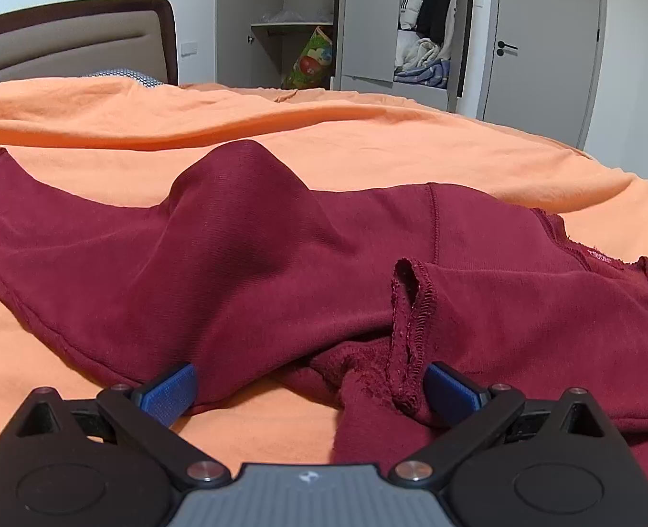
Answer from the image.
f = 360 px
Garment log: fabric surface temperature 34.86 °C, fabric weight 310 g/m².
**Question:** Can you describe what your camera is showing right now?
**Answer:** My two gripper fingers are over a crumpled dark red garment on a bed with an orange cover, with a padded headboard, an open wardrobe and a grey door in the background.

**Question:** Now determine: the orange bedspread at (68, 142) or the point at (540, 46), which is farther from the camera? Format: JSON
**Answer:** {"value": "point at (540, 46)"}

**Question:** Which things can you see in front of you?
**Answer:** I can see a dark red garment, an orange bed cover, a headboard, an open wardrobe with things inside, a grey door and my gripper fingers.

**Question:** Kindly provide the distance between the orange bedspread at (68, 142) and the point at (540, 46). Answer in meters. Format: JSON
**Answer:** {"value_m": 2.87}

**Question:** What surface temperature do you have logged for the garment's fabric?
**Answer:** The logged surface temperature of the fabric is 34.86 °C.

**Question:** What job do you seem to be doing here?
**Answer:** I seem to be handling a garment laid out on a bed, perhaps to fold or straighten it.

